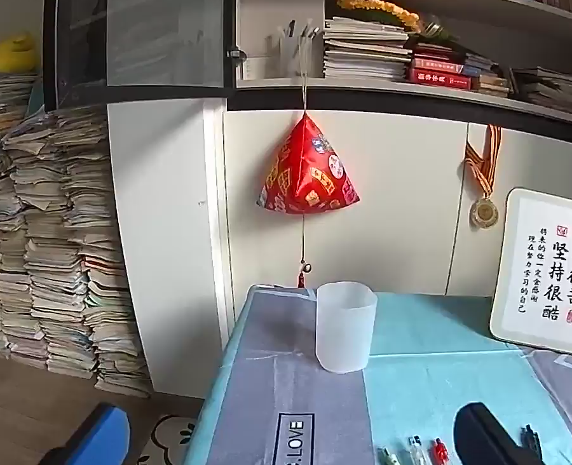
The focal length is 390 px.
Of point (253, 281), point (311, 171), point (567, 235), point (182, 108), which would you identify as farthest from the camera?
point (253, 281)

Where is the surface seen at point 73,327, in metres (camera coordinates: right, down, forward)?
(-0.693, 0.283, 1.104)

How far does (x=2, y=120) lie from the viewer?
981 millimetres

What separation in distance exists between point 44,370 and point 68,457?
4.798 feet

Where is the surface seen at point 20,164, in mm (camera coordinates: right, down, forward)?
(-782, -233, 955)

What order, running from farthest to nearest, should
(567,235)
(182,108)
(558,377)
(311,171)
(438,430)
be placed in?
(182,108) > (311,171) > (567,235) > (558,377) > (438,430)

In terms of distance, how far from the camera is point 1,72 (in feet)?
3.075

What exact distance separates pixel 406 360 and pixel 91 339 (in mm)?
978

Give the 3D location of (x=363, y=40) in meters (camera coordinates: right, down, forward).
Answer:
(0.164, -0.431, 0.781)

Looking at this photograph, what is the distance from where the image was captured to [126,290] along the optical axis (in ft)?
3.400

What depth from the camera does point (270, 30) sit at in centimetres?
82.3

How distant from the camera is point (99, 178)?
0.915m

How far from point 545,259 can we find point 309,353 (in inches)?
15.30

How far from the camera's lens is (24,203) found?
99.7 centimetres

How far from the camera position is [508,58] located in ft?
3.042

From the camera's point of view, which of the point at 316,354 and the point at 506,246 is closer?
the point at 316,354

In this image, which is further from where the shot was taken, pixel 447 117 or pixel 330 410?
pixel 447 117

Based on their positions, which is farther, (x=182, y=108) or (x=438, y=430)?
(x=182, y=108)

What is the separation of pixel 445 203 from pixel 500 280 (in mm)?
311

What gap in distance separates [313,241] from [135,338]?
604 mm

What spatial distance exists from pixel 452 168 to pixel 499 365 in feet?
1.503

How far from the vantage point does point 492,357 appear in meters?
0.473

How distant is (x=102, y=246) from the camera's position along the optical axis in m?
0.988
